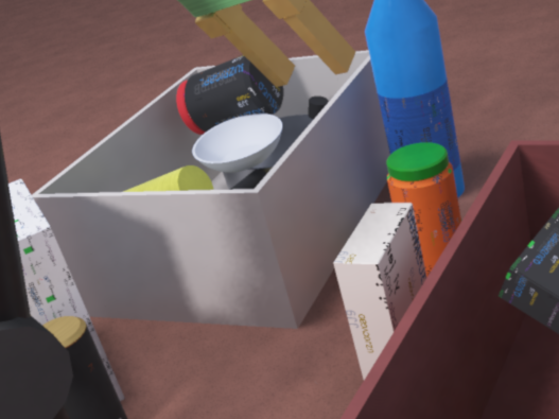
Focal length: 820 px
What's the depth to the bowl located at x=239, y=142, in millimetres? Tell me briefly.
From the viewpoint of this photo, the bowl located at x=239, y=142 is 1101mm away.
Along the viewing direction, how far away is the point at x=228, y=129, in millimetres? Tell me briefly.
Along the camera's viewing axis, the point at x=228, y=129 is 1104mm out.
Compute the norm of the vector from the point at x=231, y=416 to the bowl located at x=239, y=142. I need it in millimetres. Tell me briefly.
distance from the point at x=231, y=416 to the bowl located at x=239, y=142 is roughly 426mm
